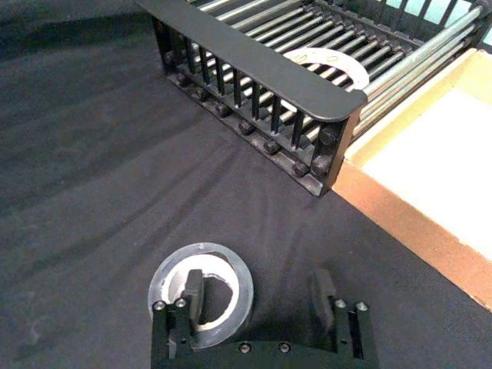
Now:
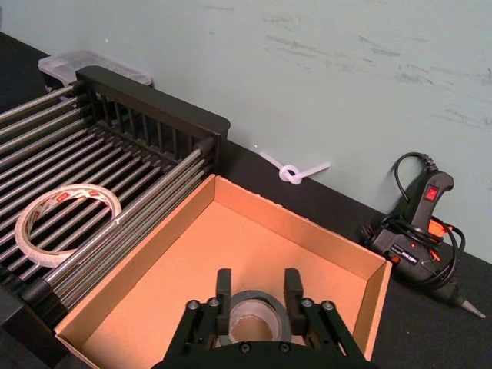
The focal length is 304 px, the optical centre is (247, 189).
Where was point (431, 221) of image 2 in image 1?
out of view
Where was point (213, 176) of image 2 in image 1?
[473, 51]
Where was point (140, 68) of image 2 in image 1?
out of view
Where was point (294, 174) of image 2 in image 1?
out of view
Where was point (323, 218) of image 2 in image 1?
out of view
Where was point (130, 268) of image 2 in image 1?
[394, 123]
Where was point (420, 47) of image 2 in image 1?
out of view
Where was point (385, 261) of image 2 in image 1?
out of view
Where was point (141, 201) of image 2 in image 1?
[431, 45]
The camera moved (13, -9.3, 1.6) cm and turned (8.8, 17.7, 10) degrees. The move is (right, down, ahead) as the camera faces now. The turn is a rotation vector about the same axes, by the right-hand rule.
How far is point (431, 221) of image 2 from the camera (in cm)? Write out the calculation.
In image 1: out of view, so can't triangulate
Depth by eye ≈ 30.4 cm
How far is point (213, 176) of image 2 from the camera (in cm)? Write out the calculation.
In image 1: (473, 51)
Lens distortion: small
Without the rotation = (473, 51) rotated by (-8.8, -17.7, -10) degrees = (326, 97)
Parallax in x = 326 - 213 = 113 px
Pixels from centre = 326 - 247 = 79 px
Depth = (focal length * move right - pixels from centre * move ahead) / parallax = (304 * 13 - 79 * 1.6) / 113 = (3952 - 126.4) / 113 = 3825.6 / 113 = 33.9 cm
